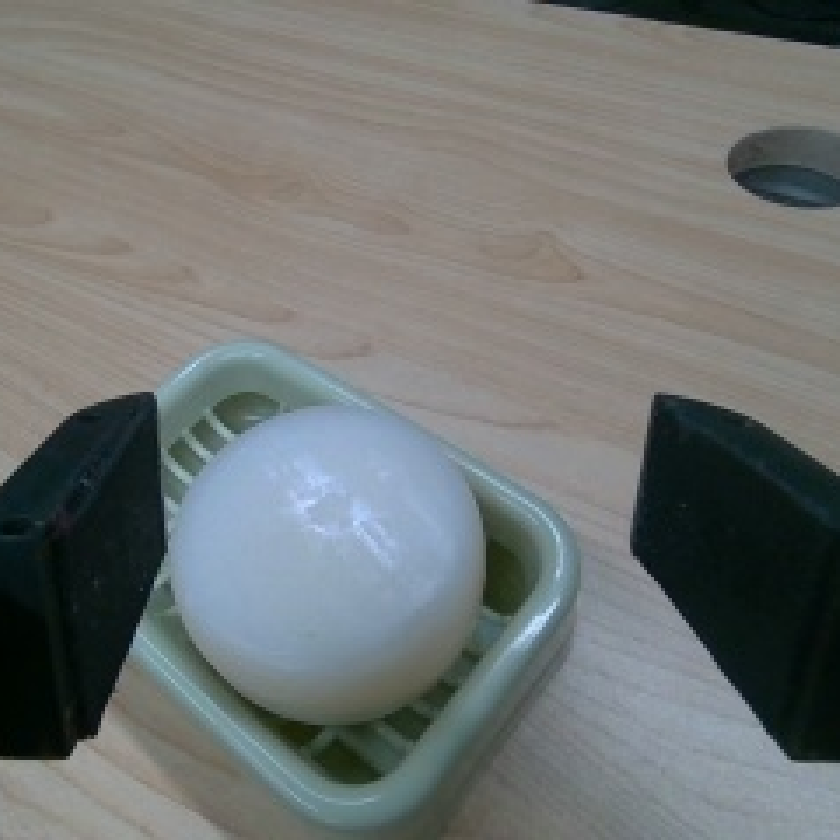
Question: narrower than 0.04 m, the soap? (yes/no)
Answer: no

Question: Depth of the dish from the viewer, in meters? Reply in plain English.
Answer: About 0.162 m.

